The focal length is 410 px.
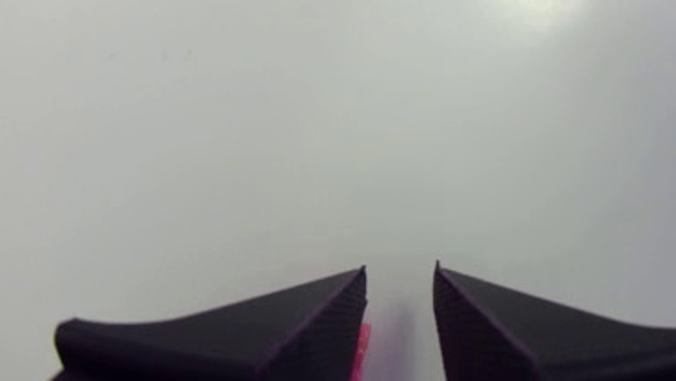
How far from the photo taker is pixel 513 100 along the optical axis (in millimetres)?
129

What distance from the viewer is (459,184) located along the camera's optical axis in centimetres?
13.2

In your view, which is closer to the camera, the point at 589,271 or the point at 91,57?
the point at 589,271

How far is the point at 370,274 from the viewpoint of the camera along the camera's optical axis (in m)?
0.135

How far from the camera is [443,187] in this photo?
13.2cm

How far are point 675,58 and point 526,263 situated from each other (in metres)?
0.105

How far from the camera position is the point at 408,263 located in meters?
0.133

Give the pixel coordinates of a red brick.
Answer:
(356, 378)

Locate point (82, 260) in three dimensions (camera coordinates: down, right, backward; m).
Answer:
(0.032, -0.115, -0.157)

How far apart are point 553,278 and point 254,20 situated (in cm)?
14.4

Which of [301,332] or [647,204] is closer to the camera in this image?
[301,332]

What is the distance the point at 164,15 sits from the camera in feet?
0.508

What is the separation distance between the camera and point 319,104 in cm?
14.1

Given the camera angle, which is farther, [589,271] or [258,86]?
[258,86]

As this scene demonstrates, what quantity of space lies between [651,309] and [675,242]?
27 millimetres

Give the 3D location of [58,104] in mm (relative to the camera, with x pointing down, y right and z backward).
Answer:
(-39, -138, -164)

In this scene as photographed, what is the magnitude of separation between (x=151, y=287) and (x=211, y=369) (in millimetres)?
127

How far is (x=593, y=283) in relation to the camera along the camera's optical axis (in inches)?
4.78
